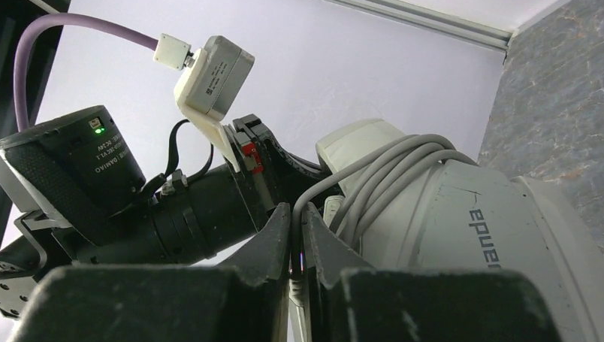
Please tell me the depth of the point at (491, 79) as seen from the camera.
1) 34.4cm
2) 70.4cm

2

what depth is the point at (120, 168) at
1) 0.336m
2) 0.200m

2

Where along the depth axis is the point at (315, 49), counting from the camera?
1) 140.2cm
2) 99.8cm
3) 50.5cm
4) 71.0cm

4

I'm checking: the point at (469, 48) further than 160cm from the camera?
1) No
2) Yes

1

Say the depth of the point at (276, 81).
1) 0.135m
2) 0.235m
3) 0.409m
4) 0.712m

4

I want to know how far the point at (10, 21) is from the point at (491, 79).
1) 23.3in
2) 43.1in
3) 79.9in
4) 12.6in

3

